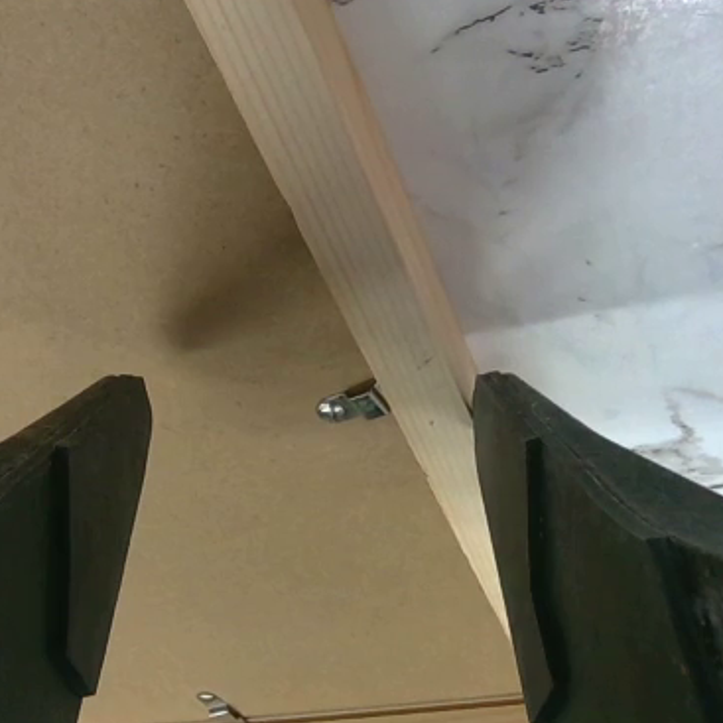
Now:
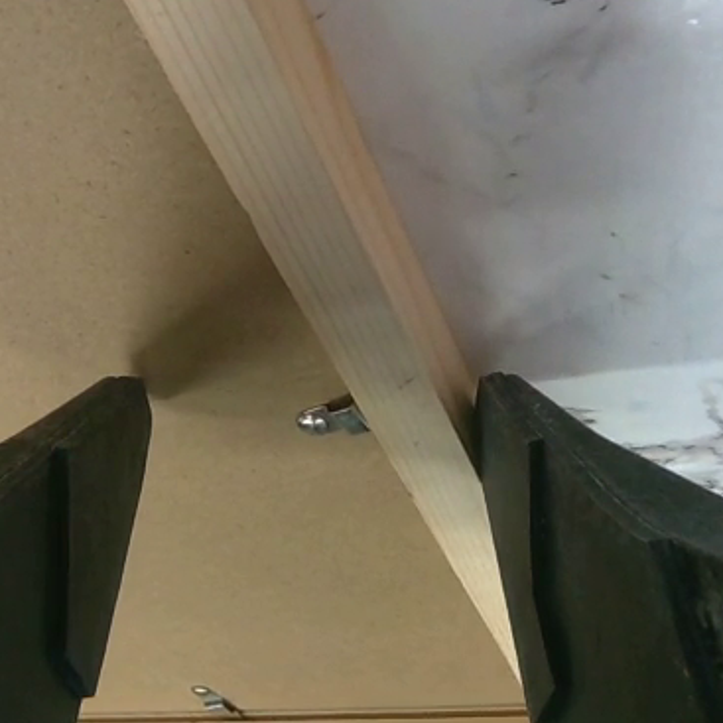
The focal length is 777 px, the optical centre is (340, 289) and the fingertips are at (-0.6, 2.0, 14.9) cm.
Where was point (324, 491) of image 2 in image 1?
[339, 479]
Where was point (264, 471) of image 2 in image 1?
[283, 461]
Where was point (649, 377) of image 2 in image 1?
[619, 387]
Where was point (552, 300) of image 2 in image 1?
[537, 320]
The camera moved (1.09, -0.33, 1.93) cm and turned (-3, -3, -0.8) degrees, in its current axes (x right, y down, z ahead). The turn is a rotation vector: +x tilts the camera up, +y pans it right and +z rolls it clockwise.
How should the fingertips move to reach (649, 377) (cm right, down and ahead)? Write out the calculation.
Match in image 1: (619, 387)
Lens distortion: small
Corrected for the turn = (619, 387) rotated by (3, 3, 0.8) degrees = (663, 352)
Disparity in y = 352 - 377 = -25 px
Pixels from centre = 352 - 289 = 63 px
Depth = (focal length * move down - pixels from centre * move ahead) / disparity = (777 * (-0.33) - 63 * 1.93) / (-25) = (-256.41 - 121.59) / (-25) = -378 / (-25) = 15.1 cm
Right of the camera = (x - centre x) * depth / focal length = (649 - 340) * 15.1 / 777 = 6.0 cm
Down from the camera = (y - centre y) * depth / focal length = (377 - 289) * 15.1 / 777 = 1.7 cm
Offset = (right, down, depth) - fingertips = (6.0, 1.7, 15.1) - (-0.6, 2.0, 14.9) = (6.6, -0.3, 0.2) cm
Between the fingers? no
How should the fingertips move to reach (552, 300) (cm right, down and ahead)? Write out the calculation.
Match in image 1: (537, 320)
Lens distortion: small
Corrected for the turn = (537, 320) rotated by (3, 3, 0.8) degrees = (581, 283)
Disparity in x = 581 - 552 = 29 px
Pixels from centre = 581 - 340 = 241 px
Depth = (focal length * move right - pixels from centre * move ahead) / disparity = (777 * 1.09 - 241 * 1.93) / 29 = (846.93 - 465.13) / 29 = 381.8 / 29 = 13.2 cm
Right of the camera = (x - centre x) * depth / focal length = (552 - 340) * 13.2 / 777 = 3.6 cm
Down from the camera = (y - centre y) * depth / focal length = (300 - 289) * 13.2 / 777 = 0.2 cm
Offset = (right, down, depth) - fingertips = (3.6, 0.2, 13.2) - (-0.6, 2.0, 14.9) = (4.2, -1.8, -1.7) cm
Between the fingers? no
